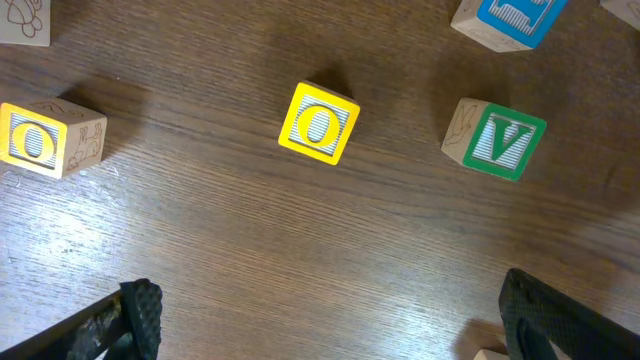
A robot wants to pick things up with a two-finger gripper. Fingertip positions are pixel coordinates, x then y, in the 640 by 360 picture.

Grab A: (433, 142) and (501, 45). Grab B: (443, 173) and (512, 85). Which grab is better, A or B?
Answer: B

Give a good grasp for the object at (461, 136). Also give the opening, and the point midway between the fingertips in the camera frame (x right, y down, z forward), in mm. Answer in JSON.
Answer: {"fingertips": [[463, 176], [497, 86]], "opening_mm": 49, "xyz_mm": [84, -25, 171]}

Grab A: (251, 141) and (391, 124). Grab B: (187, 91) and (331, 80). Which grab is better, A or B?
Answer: A

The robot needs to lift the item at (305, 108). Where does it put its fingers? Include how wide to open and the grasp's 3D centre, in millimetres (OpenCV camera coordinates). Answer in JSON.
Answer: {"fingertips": [[272, 99], [366, 136]], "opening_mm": 53, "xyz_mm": [0, -33, 171]}

